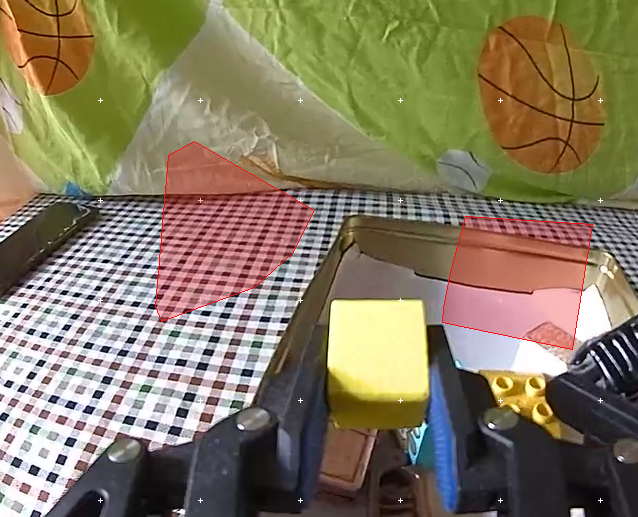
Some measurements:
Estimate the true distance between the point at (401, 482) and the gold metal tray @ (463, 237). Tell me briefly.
18.1 cm

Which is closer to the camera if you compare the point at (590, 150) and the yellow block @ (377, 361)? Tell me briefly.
I'd say the yellow block @ (377, 361).

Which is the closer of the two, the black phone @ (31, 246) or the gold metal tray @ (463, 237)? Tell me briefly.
The gold metal tray is nearer the lens.

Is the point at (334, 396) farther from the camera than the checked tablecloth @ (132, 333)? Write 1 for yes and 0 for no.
0

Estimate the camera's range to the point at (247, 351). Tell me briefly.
25.5 cm or so.

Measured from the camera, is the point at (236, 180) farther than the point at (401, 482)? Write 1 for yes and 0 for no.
1

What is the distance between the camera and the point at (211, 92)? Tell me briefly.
38.0 cm from the camera.

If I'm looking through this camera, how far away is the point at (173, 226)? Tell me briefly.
38.7 cm or so.

